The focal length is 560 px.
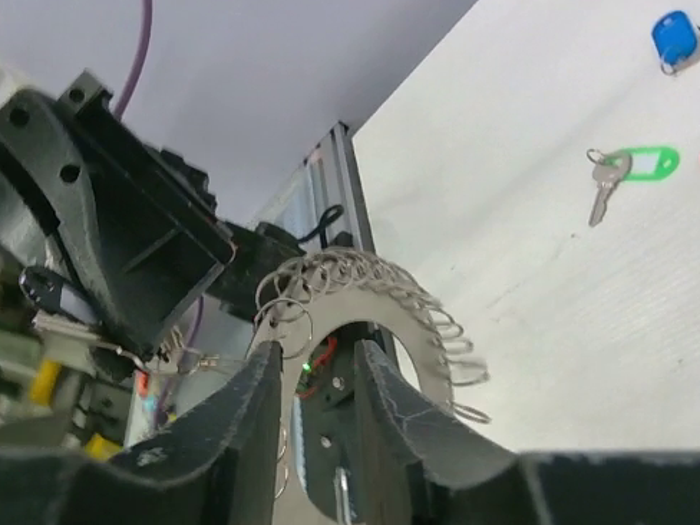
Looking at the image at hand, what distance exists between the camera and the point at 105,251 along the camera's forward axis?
17.7 centimetres

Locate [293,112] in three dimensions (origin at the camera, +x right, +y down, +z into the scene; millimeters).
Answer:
(-76, -199, 751)

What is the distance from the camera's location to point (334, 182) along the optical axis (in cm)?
69.8

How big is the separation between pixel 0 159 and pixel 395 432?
19.0 cm

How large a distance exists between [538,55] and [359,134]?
0.839 feet

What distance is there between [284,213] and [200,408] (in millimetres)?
694

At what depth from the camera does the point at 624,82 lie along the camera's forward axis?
413 mm

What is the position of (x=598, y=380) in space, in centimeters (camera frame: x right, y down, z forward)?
(14.6, 7.0, 33.2)

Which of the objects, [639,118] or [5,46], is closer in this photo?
[639,118]

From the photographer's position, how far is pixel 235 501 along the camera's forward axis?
0.07 metres

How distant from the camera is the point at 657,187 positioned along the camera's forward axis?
357 millimetres

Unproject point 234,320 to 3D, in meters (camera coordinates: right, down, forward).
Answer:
(-0.158, 0.079, 0.755)

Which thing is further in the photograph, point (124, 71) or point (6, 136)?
point (124, 71)

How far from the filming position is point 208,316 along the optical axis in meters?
0.84

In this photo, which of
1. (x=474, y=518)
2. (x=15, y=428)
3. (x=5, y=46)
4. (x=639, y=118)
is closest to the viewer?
(x=474, y=518)

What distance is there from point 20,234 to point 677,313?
323 mm

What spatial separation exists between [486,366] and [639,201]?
14.6 centimetres

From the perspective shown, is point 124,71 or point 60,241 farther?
point 124,71

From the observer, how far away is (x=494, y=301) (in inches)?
16.58

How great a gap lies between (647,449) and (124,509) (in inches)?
12.53

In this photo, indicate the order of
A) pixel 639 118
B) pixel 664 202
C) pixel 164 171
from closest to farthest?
pixel 164 171, pixel 664 202, pixel 639 118

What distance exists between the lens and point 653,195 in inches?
14.05

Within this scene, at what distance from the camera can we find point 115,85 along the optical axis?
0.68 metres
